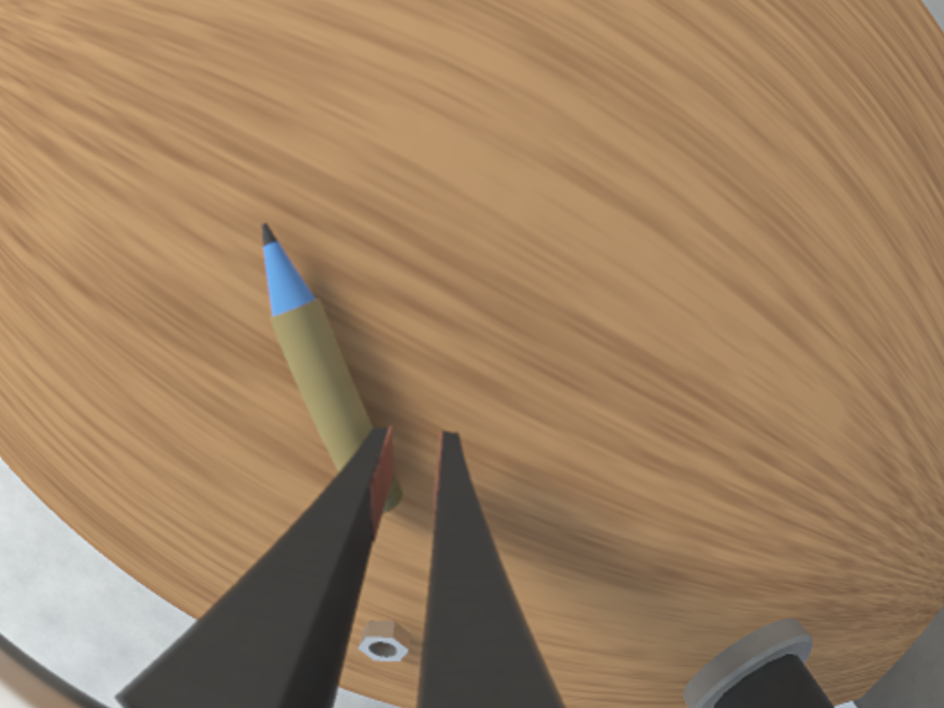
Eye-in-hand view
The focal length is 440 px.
(1) How far would my fingertips travel in a straight line to get to the marker? Roughly is fine. Spell it out.
Solution: Four centimetres.
(2) up or down, gripper frame, gripper line to the nut, how far
Roughly is fine. Spell it out.
Solution: Ten centimetres down.
(3) State whether the nut appears left or right of the gripper.
Solution: Left.
(4) In your own frame, how far and which ways do you need to move to touch the spot at pixel (712, 522)? Roughly is fine. Spell it out.
Solution: Twelve centimetres right, then five centimetres down, then two centimetres forward.
